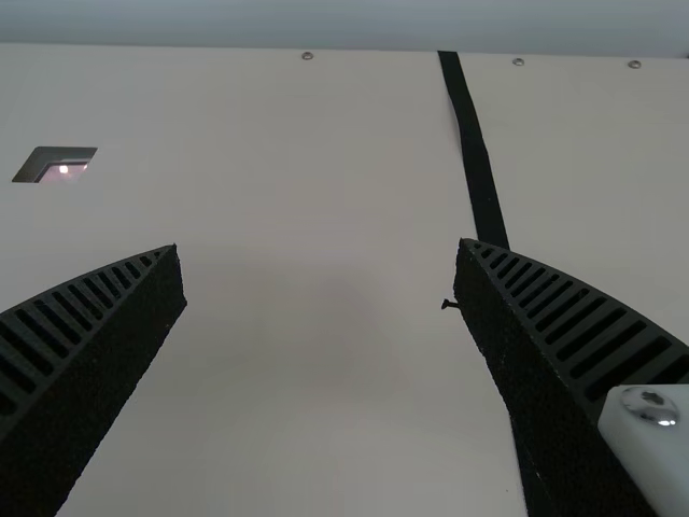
Between the surface at column 465, row 182 and the surface at column 299, row 392, which is further from where the shot was taken? Answer in a sentence.
Answer: Measured from the camera, the farther of the surface at column 299, row 392 and the surface at column 465, row 182 is the surface at column 465, row 182.
how far is the black strip at column 476, row 161 from the surface at column 190, row 444 in real life
Measure in mm. No need to be exact. Answer in a sentence.
Answer: The vector from the surface at column 190, row 444 to the black strip at column 476, row 161 has a length of 334 mm.
Judging from the image, how far is the surface at column 465, row 182 from the surface at column 578, row 265? Measure in mm. No need to be exact. Answer in a sentence.
Answer: distance from the surface at column 465, row 182 to the surface at column 578, row 265 is roughly 118 mm
Depth-wise, the black strip at column 476, row 161 or the surface at column 190, row 444: which comes first? Answer in a sentence.
Answer: Out of the black strip at column 476, row 161 and the surface at column 190, row 444, closest to the camera is the surface at column 190, row 444.
Find the distance between the surface at column 602, row 275 and the camera. Measure in mm. No need to be exact. Answer in a sentence.
Answer: The surface at column 602, row 275 appears at a camera distance of 325 mm.
